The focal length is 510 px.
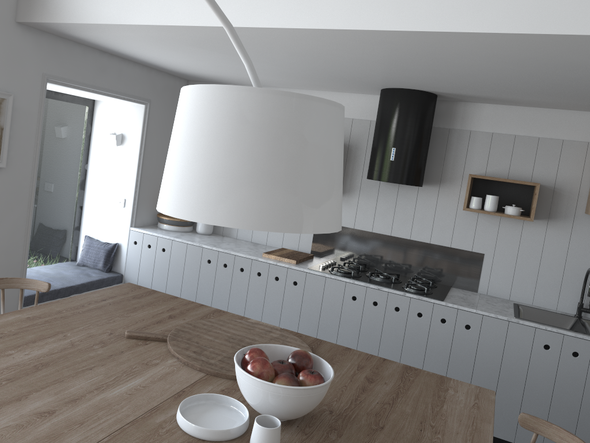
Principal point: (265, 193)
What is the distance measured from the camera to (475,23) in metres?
2.04

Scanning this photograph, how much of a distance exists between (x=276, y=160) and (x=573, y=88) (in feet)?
8.28

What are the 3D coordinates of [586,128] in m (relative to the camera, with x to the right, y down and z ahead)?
(2.21, -0.45, 3.51)

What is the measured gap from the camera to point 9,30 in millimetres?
3158

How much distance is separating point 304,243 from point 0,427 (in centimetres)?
324

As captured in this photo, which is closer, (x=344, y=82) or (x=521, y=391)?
(x=521, y=391)

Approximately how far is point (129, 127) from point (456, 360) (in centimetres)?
319

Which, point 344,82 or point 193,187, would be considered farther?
point 344,82

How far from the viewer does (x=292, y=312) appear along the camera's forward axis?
3.83m

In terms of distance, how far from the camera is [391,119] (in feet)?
12.0

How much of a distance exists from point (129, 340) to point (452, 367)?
229 centimetres

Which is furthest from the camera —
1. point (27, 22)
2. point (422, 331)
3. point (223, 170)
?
point (422, 331)

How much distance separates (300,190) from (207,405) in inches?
35.0

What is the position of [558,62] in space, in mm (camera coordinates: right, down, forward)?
(1338, -601, 2328)

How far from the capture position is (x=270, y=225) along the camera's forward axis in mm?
1033

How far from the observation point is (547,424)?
5.50 ft

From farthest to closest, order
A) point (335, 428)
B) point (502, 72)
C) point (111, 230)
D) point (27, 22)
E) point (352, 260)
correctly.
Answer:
point (111, 230) → point (352, 260) → point (27, 22) → point (502, 72) → point (335, 428)

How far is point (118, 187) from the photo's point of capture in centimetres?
455

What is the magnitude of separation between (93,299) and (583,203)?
324cm

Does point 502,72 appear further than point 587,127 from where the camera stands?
No

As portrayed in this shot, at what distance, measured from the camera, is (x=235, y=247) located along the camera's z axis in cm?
424

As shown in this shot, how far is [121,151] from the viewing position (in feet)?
14.9

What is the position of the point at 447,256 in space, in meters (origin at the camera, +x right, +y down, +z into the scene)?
(1.39, 0.48, 3.89)
